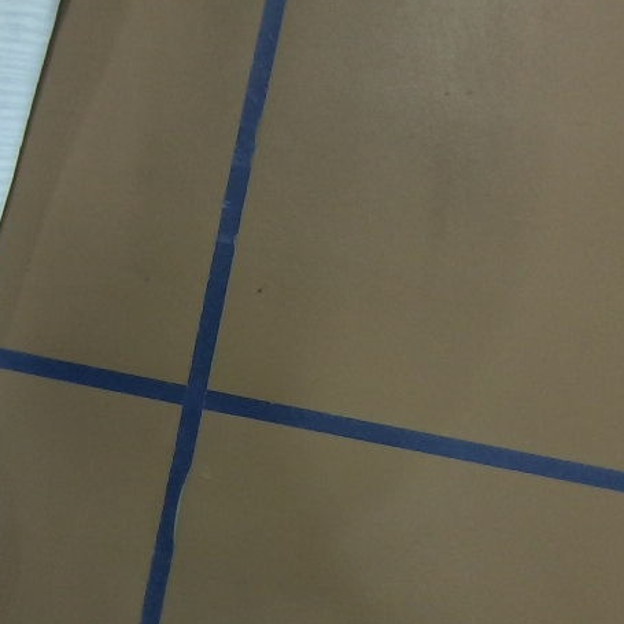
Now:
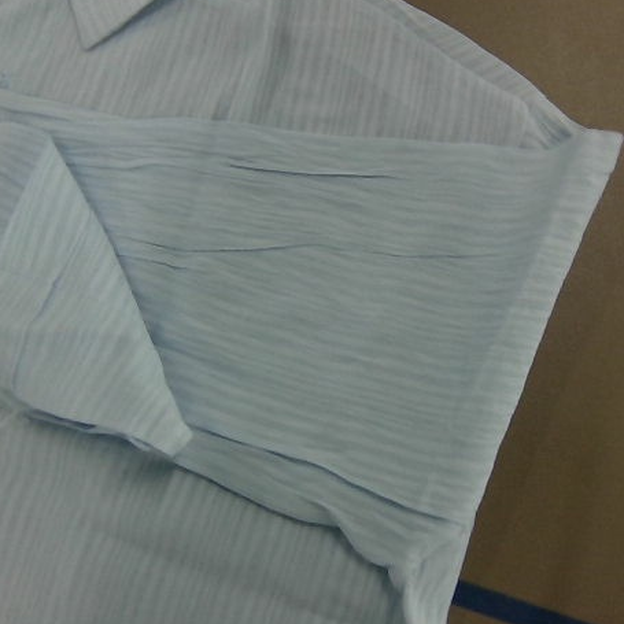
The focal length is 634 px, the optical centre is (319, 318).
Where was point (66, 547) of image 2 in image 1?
out of view
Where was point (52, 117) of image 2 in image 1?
out of view
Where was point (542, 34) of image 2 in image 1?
out of view
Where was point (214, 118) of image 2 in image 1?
out of view
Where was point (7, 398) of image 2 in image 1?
out of view
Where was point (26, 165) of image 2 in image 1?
out of view
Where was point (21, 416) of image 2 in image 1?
out of view
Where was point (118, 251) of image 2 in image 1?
out of view
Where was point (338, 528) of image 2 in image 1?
out of view
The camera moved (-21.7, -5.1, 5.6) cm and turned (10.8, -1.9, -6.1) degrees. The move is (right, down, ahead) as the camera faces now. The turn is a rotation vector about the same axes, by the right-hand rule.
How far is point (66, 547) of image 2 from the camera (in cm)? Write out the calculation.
In image 1: out of view, so can't triangulate
Estimated depth ≈ 25.9 cm
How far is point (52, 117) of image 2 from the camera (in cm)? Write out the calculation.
In image 1: out of view, so can't triangulate
Estimated depth ≈ 29.2 cm
